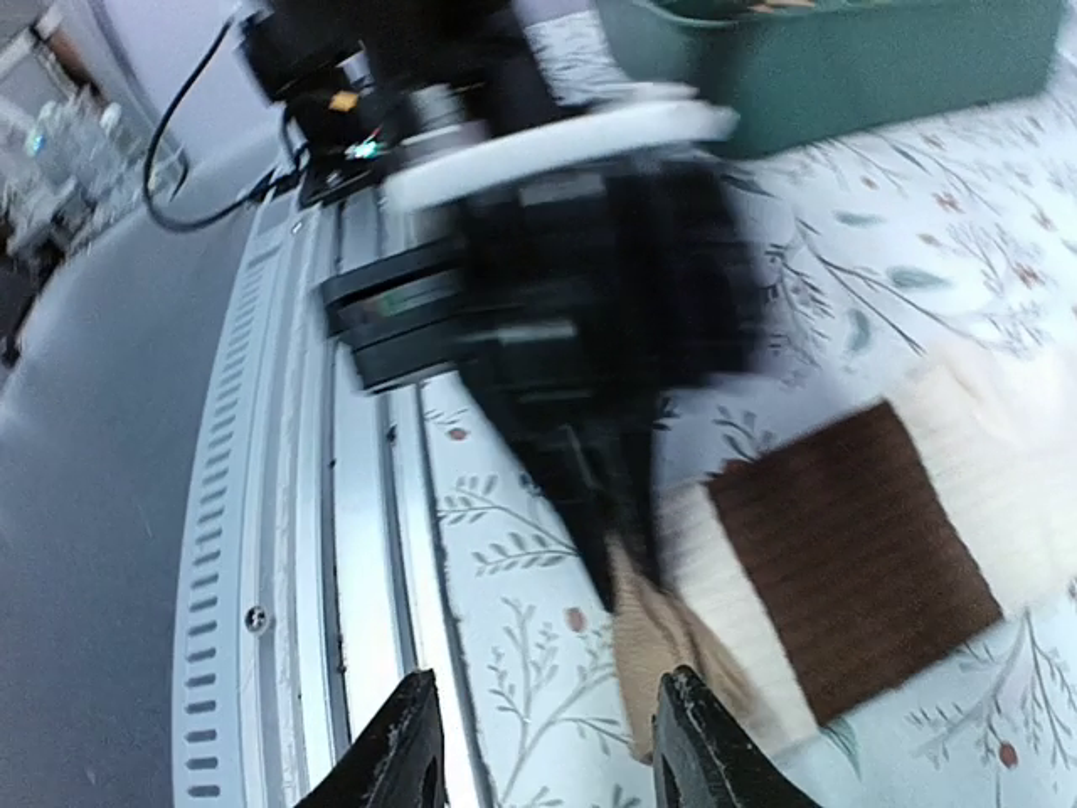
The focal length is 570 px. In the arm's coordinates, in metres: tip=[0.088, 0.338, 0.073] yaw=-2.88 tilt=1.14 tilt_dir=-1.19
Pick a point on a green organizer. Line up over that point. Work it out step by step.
Green organizer: at (835, 68)
Spot straight below the gripper: (609, 728)
Gap right in the picture ≈ 0.156 m
Gap up in the picture ≈ 0.253 m
Picture right, in the arm's axes = (cos(yaw), sin(yaw)) = (cos(-2.88), sin(-2.88)) = (-0.966, -0.259)
Picture up, in the arm's axes = (-sin(yaw), cos(yaw)) = (0.259, -0.966)
Move = gap right × picture right + gap up × picture up = 0.156 × (-0.966, -0.259) + 0.253 × (0.259, -0.966) = (-0.085, -0.285) m
Goal = tip + move = (0.088, 0.338) + (-0.085, -0.285) = (0.003, 0.053) m
Length of the move = √((-0.085)² + (-0.285)²) = 0.297 m
Lined up before moving (within 0.02 m)? 0.297 ≥ 0.02, so no
